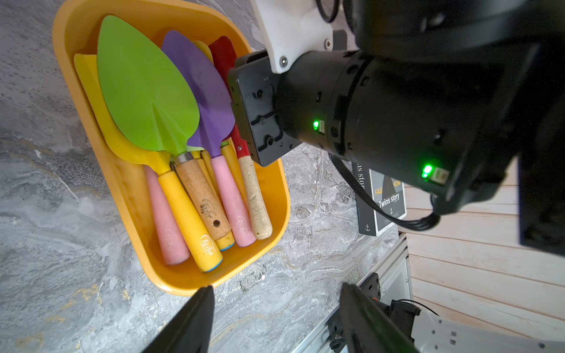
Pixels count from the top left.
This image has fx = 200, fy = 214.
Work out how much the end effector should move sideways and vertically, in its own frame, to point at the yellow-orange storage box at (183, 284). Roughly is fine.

8 cm to the left / 7 cm down

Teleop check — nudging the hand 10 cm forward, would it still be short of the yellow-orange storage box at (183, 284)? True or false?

false

